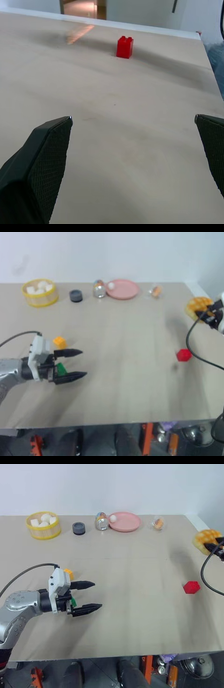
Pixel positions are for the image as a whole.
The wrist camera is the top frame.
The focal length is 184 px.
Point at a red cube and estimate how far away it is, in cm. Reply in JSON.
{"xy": [125, 47], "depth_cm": 41.8}
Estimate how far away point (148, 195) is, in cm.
18.0
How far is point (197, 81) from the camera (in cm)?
37.8
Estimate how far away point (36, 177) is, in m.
0.060
